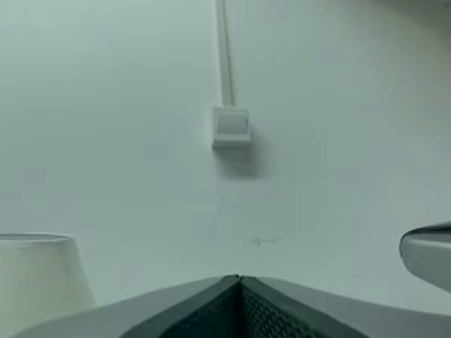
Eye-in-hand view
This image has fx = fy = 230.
the wall box real width (mm): 81
the wall box camera distance (mm): 497
